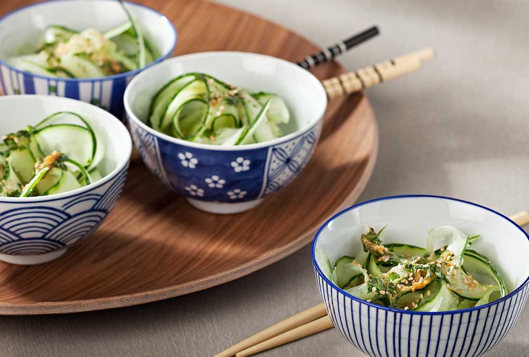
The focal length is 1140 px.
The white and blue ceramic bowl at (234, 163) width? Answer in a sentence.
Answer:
I'd put it at 11.2 cm.
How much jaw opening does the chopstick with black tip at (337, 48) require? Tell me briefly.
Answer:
0.8 cm, roughly.
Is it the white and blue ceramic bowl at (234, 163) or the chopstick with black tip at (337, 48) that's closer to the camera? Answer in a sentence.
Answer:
The white and blue ceramic bowl sits closer.
